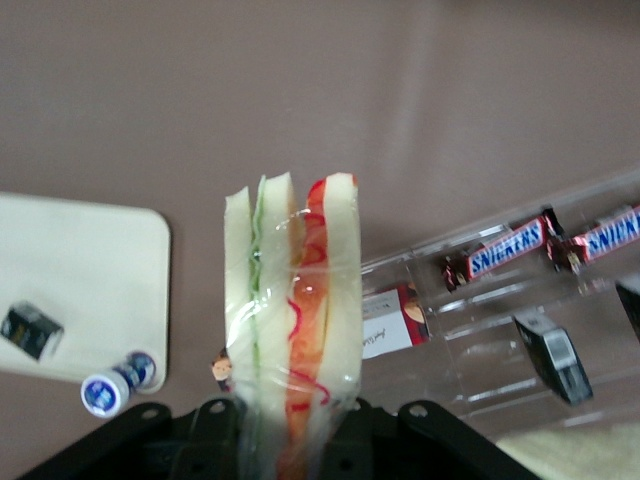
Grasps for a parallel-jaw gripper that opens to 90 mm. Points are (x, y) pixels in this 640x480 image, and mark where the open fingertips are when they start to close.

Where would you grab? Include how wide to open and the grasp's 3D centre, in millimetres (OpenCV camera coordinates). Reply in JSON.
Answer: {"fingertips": [[520, 361], [577, 342]], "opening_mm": 55, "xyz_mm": [217, 108, 370]}

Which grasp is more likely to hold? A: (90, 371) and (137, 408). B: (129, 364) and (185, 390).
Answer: A

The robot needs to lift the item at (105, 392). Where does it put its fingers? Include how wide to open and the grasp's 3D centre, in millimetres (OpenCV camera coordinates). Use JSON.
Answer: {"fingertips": [[100, 361], [133, 408]], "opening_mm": 76, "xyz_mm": [-276, 192, 509]}

